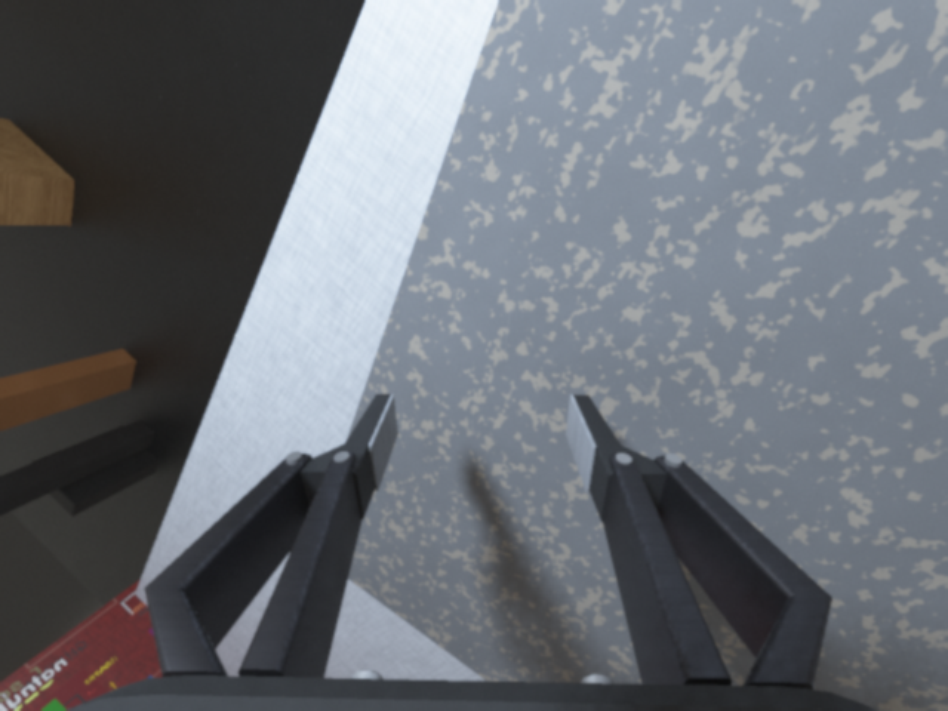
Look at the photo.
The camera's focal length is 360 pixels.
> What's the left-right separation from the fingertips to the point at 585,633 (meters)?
Right by 0.068 m.
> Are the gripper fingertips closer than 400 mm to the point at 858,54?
Yes.
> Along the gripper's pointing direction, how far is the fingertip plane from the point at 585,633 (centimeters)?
Roughly 0.7 cm.
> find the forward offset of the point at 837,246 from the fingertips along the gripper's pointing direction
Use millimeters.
Roughly 6 mm.
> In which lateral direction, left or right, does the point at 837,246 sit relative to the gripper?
Right.
